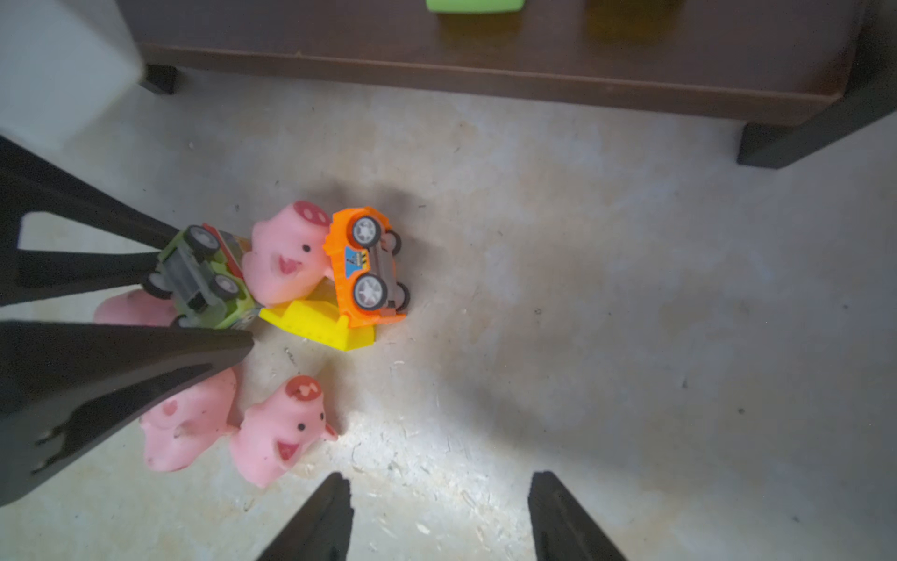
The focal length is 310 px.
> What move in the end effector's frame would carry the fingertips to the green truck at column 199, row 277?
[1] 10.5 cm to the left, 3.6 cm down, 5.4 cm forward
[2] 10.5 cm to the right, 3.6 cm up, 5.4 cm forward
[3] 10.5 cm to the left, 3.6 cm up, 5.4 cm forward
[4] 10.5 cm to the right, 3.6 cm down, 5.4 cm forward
3
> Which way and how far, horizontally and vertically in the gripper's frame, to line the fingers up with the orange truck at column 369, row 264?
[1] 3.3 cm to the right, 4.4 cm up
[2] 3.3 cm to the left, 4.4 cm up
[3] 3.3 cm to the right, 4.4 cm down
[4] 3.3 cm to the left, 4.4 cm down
2
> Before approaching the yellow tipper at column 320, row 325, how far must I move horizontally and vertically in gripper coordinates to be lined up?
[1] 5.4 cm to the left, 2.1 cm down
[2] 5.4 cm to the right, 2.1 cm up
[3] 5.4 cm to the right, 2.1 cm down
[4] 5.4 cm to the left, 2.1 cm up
4
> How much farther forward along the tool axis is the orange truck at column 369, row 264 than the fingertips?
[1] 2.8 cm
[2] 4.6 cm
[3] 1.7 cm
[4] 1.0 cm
2
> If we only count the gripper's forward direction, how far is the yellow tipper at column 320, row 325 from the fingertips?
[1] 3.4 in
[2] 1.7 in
2
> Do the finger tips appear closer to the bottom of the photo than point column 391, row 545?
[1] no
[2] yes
1
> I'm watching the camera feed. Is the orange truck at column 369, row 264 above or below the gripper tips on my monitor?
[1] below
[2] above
2
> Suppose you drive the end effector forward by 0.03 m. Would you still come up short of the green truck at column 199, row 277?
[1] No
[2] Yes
2
